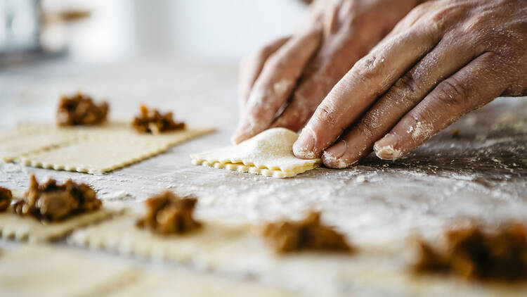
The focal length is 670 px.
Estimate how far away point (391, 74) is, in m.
0.325
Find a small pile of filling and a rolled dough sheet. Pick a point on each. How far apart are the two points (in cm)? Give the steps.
Small pile of filling: pixel (306, 236), depth ≈ 25.0 cm
Rolled dough sheet: pixel (101, 148), depth ≈ 38.5 cm
Difference across the image ≈ 11.4 cm
Depth difference = 38.5 - 25.0 = 13.5 cm
Straight-line distance = √(difference across the image² + depth difference²) = √(11.4² + 13.5²) = 17.7 cm
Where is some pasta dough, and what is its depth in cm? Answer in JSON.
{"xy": [168, 247], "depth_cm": 25.4}
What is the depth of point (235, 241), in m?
0.259
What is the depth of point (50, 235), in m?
0.266
